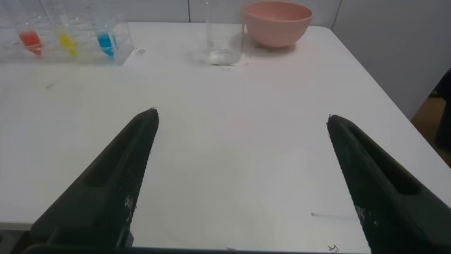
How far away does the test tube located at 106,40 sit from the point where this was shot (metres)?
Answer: 0.429 m
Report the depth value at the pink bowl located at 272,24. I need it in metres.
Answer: 0.443 m
